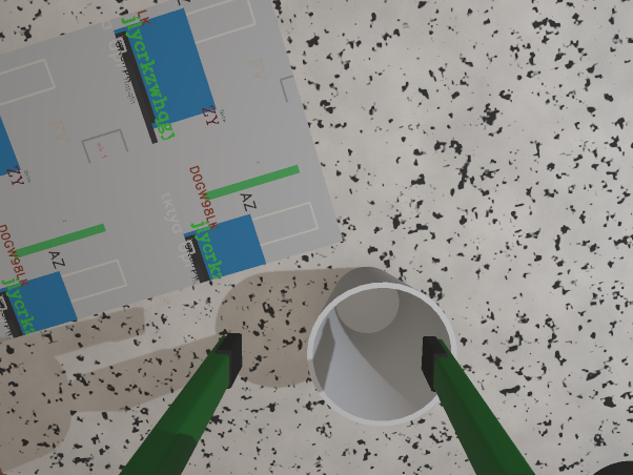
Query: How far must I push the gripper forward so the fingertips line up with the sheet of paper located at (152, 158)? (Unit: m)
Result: 0.109 meters.
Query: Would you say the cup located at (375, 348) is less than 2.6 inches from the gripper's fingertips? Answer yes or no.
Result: No.
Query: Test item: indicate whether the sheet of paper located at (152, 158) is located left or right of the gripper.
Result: Left.
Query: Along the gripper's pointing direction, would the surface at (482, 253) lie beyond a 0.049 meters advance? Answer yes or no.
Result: Yes.
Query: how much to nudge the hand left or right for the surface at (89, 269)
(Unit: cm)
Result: Left by 19.5 centimeters.
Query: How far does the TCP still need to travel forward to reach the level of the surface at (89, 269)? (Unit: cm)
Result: 10.8 centimeters.
